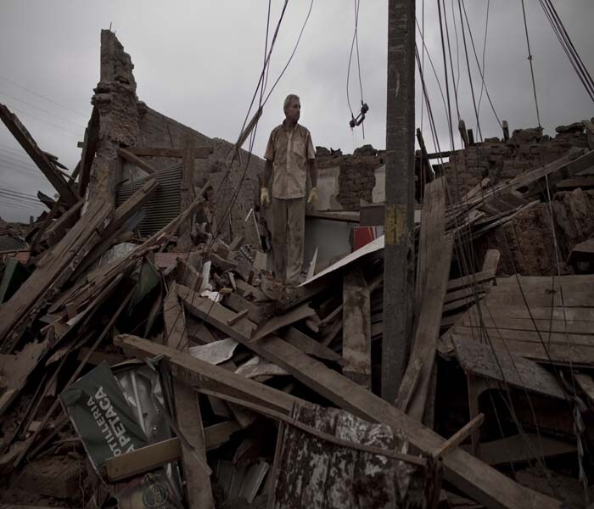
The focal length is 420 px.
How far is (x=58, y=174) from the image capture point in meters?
7.61

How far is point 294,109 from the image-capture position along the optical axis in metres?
5.20

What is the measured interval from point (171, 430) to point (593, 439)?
260cm

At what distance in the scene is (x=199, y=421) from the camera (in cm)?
292

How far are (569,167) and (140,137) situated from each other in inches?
285

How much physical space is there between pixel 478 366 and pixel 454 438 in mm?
533

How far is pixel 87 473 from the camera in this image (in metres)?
3.17

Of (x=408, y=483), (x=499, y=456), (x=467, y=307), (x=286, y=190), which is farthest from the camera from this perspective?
(x=286, y=190)

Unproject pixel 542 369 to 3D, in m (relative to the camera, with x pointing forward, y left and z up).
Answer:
(2.63, -1.54, -0.72)

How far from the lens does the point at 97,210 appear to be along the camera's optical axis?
18.7ft

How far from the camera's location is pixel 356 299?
3346 millimetres

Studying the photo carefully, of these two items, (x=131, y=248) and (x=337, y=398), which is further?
(x=131, y=248)

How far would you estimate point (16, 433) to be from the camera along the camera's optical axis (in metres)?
3.45

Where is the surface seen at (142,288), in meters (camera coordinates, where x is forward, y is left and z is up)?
(4.02, 1.48, -0.33)

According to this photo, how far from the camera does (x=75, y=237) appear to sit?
17.4 ft

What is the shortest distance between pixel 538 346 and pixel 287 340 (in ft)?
5.74

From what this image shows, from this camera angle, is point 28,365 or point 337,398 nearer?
point 337,398

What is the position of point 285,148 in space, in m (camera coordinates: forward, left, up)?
(5.30, 0.14, 1.34)

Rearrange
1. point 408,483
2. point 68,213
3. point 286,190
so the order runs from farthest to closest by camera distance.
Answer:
1. point 68,213
2. point 286,190
3. point 408,483

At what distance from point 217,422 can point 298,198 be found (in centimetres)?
300

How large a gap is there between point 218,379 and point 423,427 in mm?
1393

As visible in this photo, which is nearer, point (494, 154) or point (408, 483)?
point (408, 483)

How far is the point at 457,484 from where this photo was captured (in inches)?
84.3
